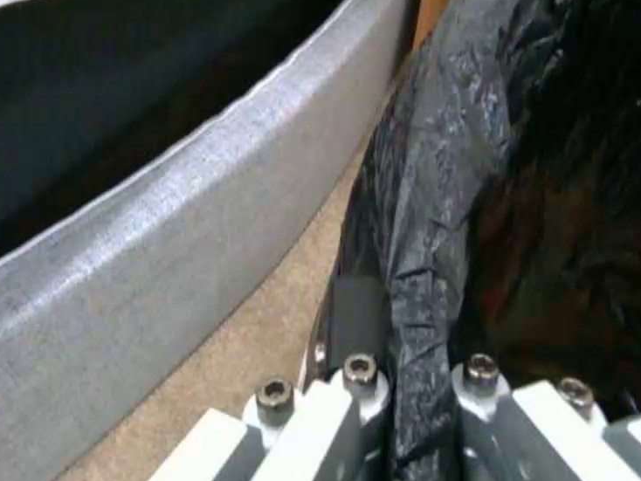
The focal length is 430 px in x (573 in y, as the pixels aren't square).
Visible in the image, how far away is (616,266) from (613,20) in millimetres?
100

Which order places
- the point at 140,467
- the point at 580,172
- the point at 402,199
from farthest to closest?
the point at 140,467
the point at 580,172
the point at 402,199

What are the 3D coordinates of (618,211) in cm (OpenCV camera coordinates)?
(14.7, -1.1, 19.8)

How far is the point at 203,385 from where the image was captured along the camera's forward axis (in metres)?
0.490

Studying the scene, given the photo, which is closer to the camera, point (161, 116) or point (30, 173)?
point (30, 173)

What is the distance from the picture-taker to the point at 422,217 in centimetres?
10.4

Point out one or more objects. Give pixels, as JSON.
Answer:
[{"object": "black liner", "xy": [423, 241]}]

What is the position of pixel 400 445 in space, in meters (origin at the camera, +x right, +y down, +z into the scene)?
(0.017, 0.032, 0.086)

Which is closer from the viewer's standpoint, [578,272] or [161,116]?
[578,272]

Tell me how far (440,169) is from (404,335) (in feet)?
0.113

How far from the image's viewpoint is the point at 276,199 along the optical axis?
50.6 centimetres

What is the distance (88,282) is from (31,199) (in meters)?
0.059

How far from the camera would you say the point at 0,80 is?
10.80 inches

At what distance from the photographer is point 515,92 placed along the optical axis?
118 millimetres

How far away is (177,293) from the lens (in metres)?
0.437

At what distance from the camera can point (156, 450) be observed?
0.451m

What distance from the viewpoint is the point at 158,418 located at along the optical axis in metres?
0.470

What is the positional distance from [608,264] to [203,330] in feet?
1.358
